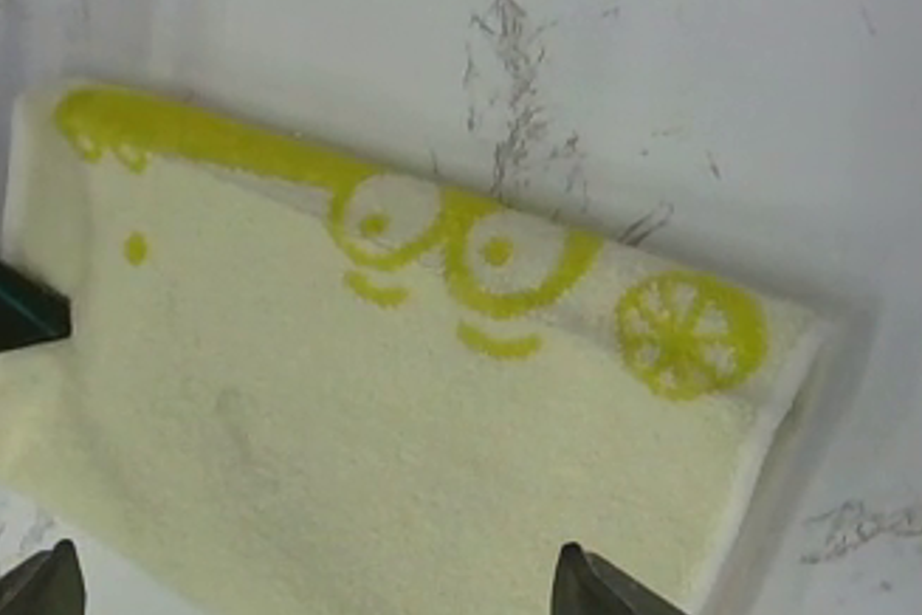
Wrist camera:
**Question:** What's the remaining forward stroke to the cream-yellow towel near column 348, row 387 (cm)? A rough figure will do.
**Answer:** 12 centimetres

